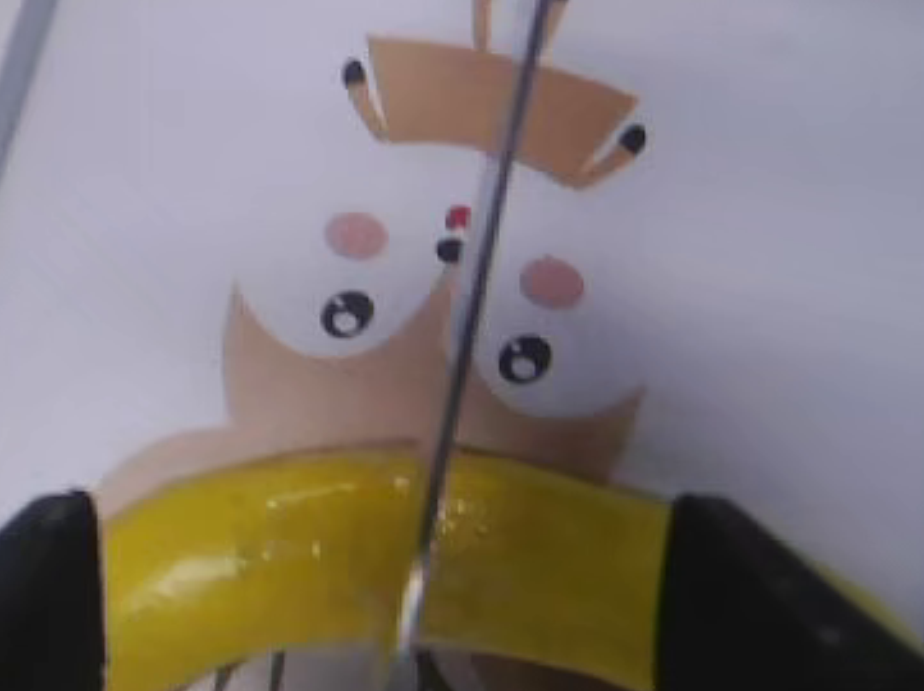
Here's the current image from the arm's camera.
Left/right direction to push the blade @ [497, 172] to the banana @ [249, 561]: left.
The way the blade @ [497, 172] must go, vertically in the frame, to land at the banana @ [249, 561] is down.
